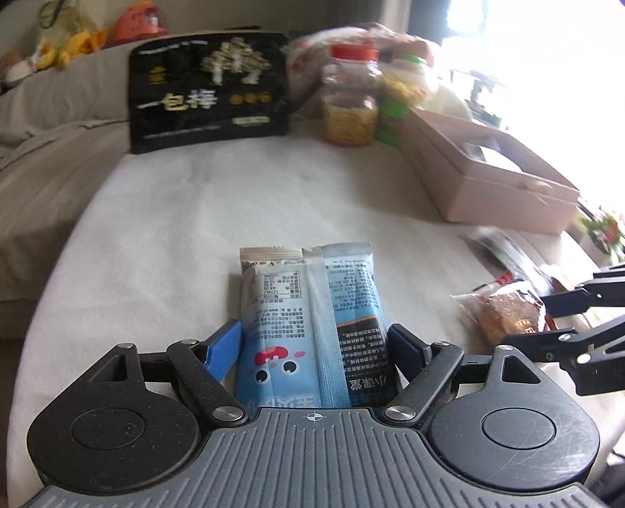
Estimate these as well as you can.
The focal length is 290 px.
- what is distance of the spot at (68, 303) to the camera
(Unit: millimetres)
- approx. 158 millimetres
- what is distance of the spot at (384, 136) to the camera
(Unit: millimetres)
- approx. 418 millimetres
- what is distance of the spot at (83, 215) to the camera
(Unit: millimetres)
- approx. 239 millimetres
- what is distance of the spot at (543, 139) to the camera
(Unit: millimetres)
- approx. 1691 millimetres
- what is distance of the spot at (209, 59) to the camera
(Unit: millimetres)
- approx. 322 millimetres
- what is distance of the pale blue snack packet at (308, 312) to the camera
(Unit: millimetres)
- approx. 149 millimetres
